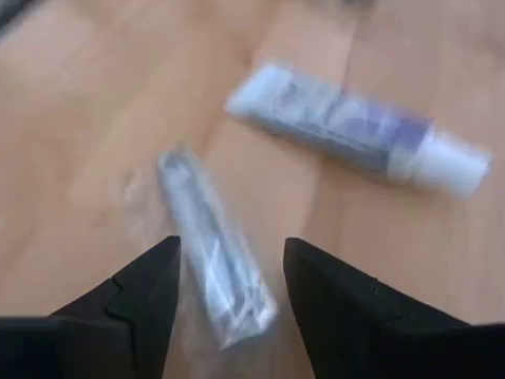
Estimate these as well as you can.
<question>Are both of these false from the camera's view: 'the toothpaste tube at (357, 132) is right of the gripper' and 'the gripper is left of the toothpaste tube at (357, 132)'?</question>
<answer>No</answer>
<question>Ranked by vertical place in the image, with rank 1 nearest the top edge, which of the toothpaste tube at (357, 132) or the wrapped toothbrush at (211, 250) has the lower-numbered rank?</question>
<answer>The toothpaste tube</answer>
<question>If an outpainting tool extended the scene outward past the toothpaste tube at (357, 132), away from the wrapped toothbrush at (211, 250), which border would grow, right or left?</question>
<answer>Right</answer>
